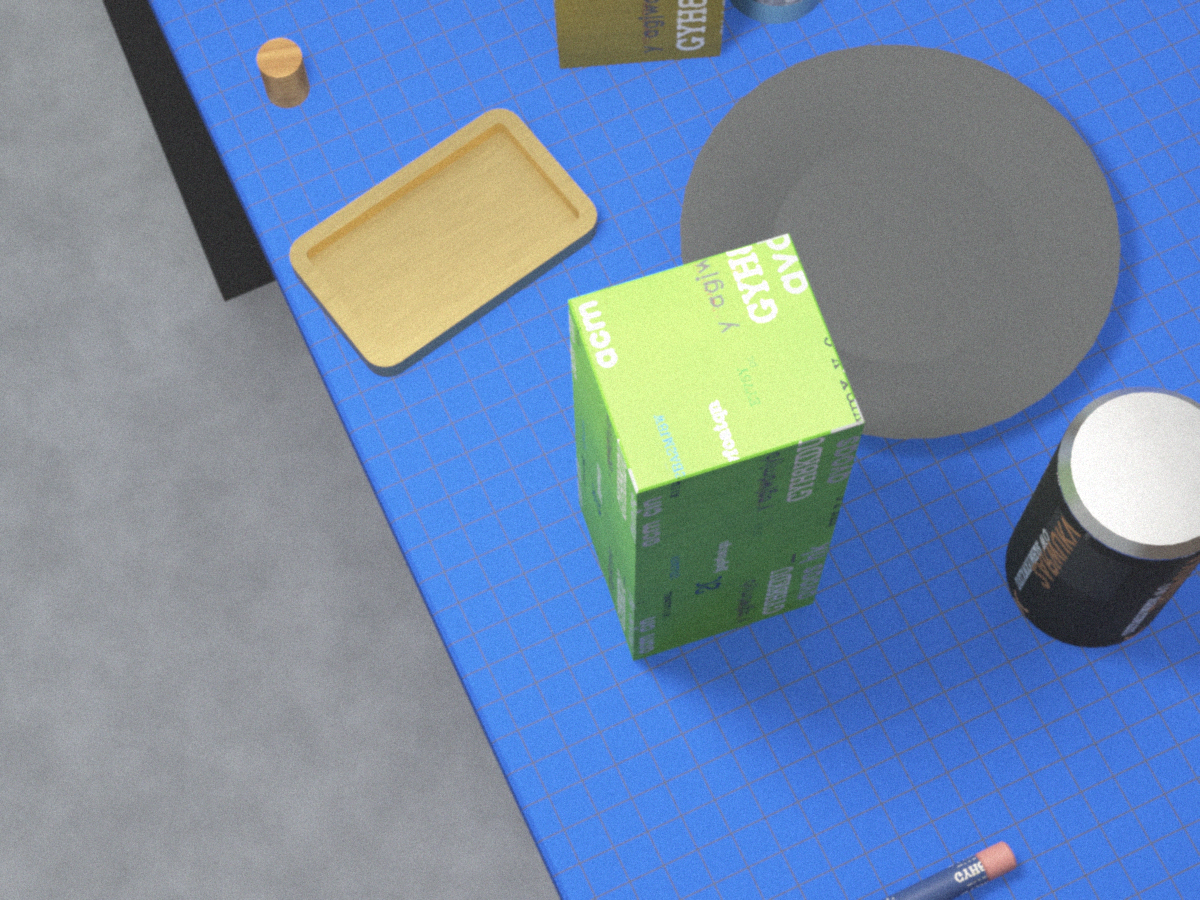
**Question:** Need to know if the tray at (443, 242) is further from the camera than the box at (710, 442). Yes or no?
**Answer:** yes

**Question:** What's the depth of the plate at (920, 227) in this frame? Roughly is fine. Tell me briefly.
**Answer:** Roughly 93 centimetres.

**Question:** Tell me the distance from the viewpoint to the can at (1111, 519). Roughly is fine. Tell me briefly.
**Answer:** Somewhere near 76 centimetres.

**Question:** The surface at (750, 527) is how far from the camera? Roughly is fine. Tell me briefly.
**Answer:** About 76 centimetres.

**Question:** what is distance of the surface at (631, 481) to the camera
Roughly is fine. Tell me briefly.
**Answer:** I'd estimate 69 centimetres.

**Question:** For this image, determine the depth of the surface at (70, 39). Roughly is fine. Tell me briefly.
**Answer:** Roughly 202 centimetres from the viewpoint.

